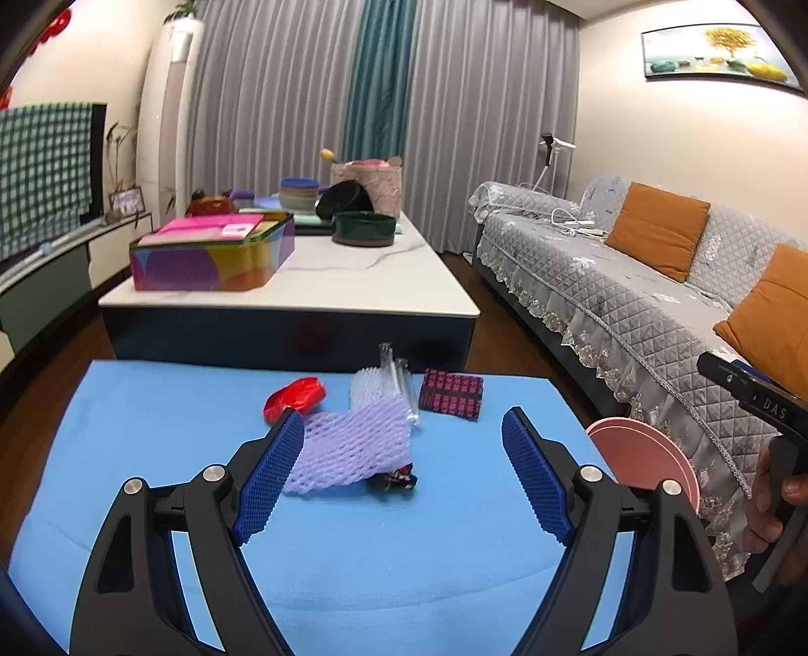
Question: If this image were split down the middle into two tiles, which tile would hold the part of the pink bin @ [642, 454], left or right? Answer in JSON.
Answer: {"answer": "right"}

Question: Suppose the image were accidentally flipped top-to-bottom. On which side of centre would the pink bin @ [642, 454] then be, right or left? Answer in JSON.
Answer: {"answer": "right"}

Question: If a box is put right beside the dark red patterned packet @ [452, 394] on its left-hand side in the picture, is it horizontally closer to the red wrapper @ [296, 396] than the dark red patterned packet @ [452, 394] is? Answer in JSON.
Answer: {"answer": "yes"}

